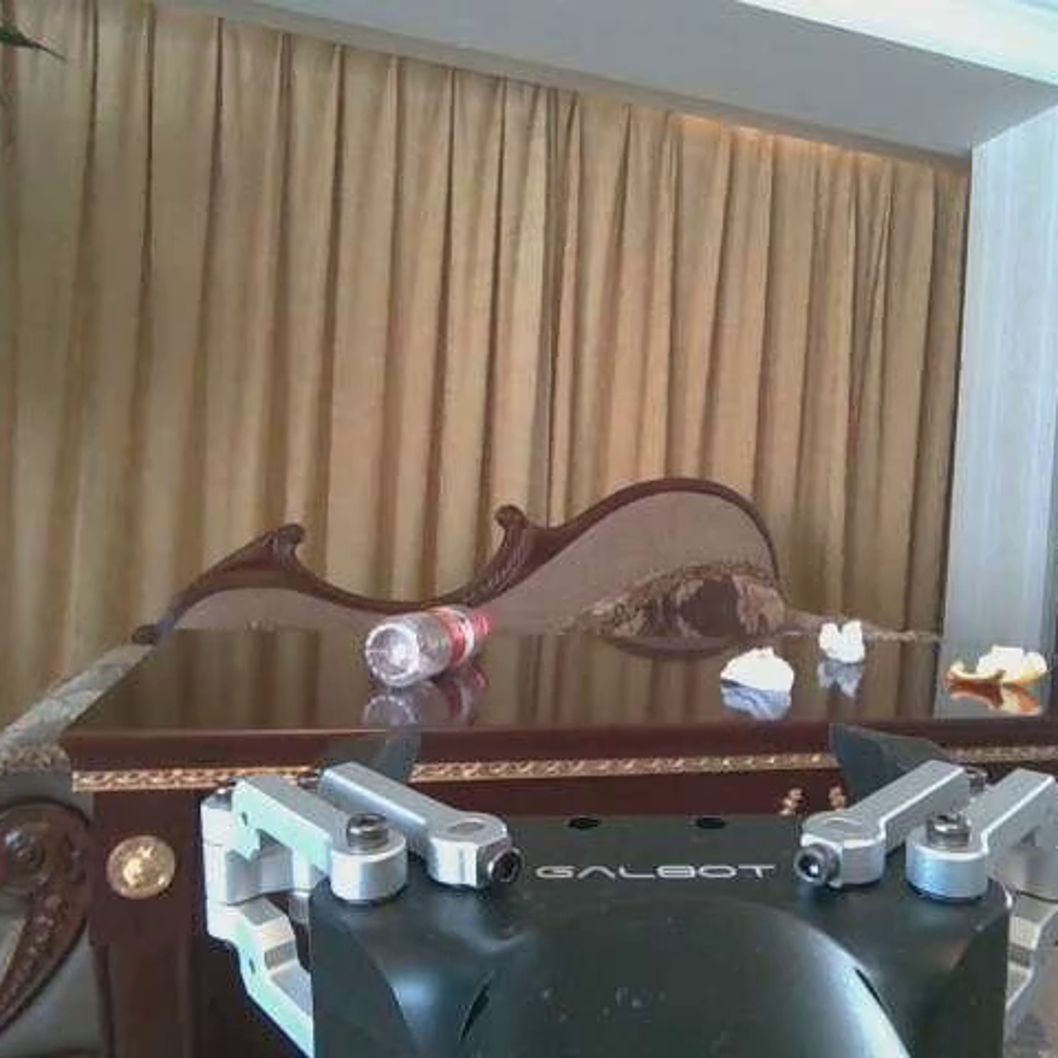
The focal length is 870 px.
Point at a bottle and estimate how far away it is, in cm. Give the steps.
Location: (411, 649)
Opposite edges: (420, 614), (435, 672)
Span in pixels = sqrt((435 - 420)**2 + (672 - 614)**2) = 60 px
Real span ~ 5.4 cm
Distance from the camera = focal length * real span / span in pixels = 870 * 5.4 / 60 = 78.3 cm
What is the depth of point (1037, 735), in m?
0.831
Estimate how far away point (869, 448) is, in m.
3.320
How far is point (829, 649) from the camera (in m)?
1.083
